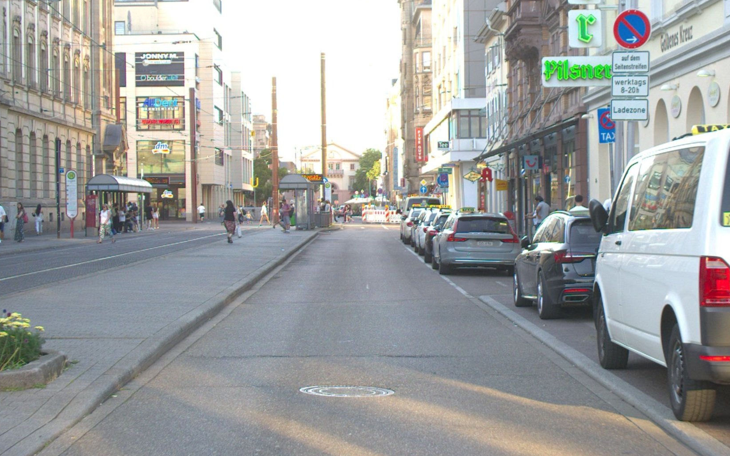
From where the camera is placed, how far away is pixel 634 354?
13310 mm

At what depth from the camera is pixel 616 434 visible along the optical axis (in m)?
9.71

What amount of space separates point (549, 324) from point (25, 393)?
8246 millimetres

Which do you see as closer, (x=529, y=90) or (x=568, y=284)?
(x=568, y=284)

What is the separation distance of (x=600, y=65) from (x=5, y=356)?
2959 cm

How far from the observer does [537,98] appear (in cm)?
6246

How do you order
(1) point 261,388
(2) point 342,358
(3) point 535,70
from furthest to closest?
1. (3) point 535,70
2. (2) point 342,358
3. (1) point 261,388

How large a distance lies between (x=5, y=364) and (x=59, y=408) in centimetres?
167

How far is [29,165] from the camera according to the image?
7826cm

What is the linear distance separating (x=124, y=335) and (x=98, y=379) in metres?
3.07

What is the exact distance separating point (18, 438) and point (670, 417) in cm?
436

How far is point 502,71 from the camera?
256ft

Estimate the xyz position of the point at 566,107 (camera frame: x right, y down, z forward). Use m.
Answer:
(7.07, -4.20, 53.04)

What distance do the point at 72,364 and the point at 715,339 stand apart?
5.80 metres

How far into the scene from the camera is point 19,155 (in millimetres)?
71551

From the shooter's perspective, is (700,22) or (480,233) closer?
(700,22)

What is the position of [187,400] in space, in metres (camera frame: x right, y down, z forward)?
(-1.32, 1.28, 11.30)

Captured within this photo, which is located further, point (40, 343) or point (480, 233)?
point (480, 233)

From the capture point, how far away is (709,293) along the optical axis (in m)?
9.51

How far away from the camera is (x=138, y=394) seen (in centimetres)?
1186

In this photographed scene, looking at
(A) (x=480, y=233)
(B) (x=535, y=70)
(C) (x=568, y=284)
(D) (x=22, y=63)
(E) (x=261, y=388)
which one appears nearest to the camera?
(E) (x=261, y=388)

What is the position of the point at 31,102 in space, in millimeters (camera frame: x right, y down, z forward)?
(-16680, -6227, 75962)

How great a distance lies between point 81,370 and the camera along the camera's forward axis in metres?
12.6
